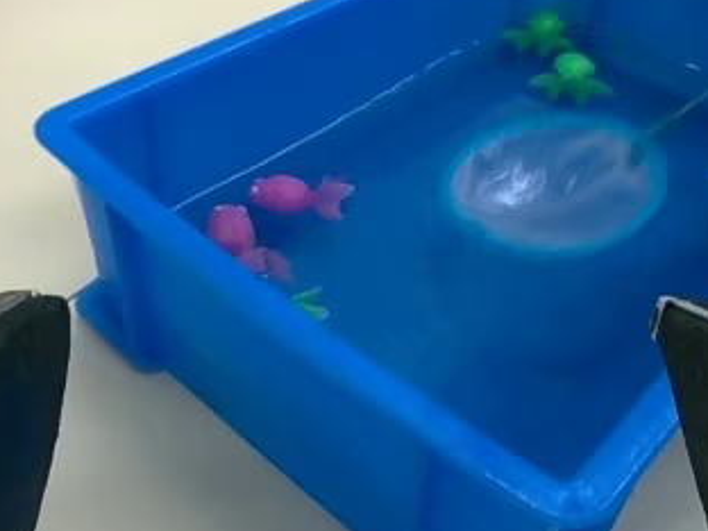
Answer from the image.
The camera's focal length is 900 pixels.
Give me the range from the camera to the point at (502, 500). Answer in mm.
around 186 mm
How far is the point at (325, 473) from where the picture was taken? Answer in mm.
around 247 mm
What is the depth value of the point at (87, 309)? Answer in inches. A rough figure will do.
around 12 in
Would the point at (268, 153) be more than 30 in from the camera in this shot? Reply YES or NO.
NO
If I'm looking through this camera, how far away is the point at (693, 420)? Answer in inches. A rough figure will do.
around 4 in
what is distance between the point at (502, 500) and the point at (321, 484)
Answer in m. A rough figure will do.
around 0.08 m
